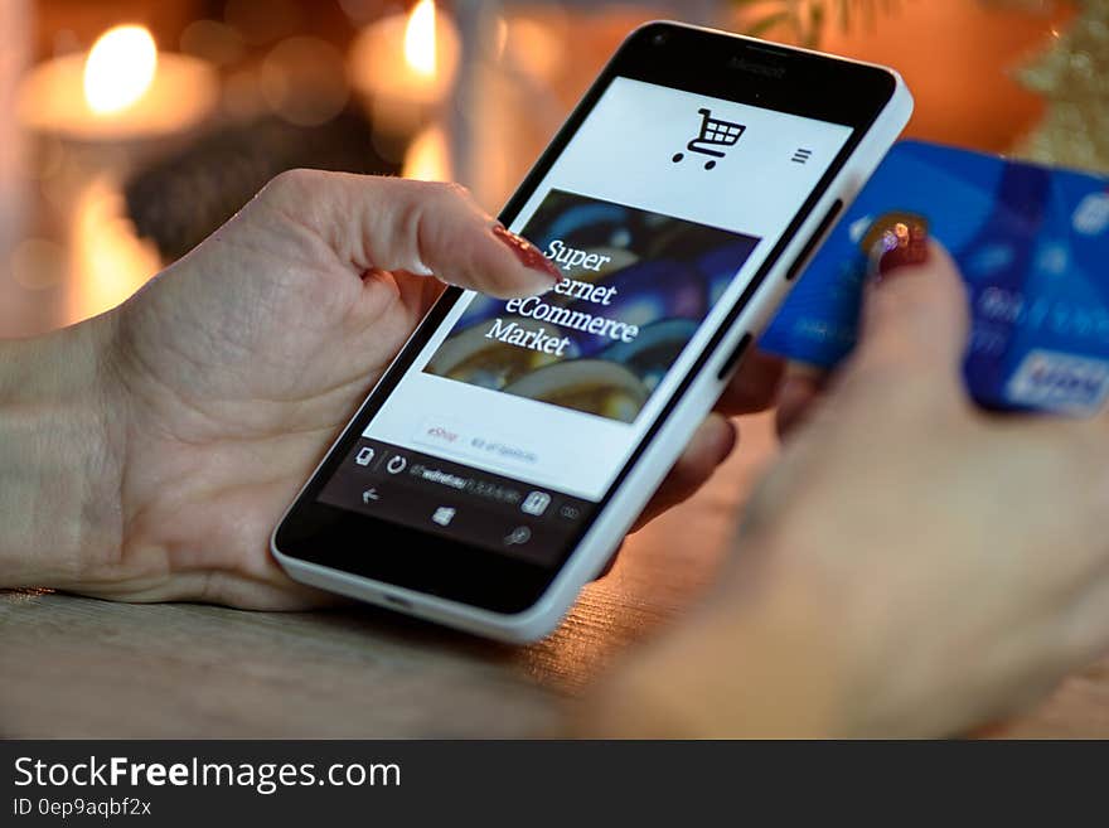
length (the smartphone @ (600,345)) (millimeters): 140
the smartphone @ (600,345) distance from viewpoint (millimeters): 453
